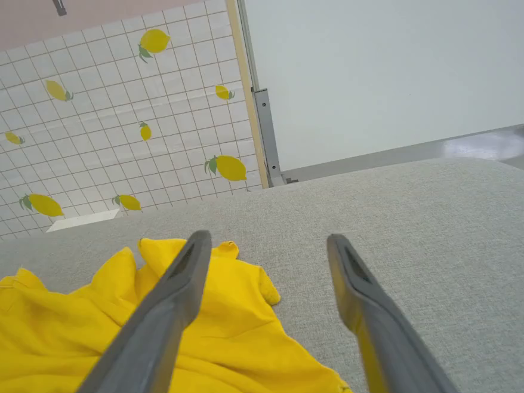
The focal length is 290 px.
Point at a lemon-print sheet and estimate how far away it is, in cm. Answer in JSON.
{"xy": [86, 123], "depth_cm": 76.7}
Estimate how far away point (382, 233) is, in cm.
26.2
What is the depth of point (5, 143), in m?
0.776
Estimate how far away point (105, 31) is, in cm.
66.6
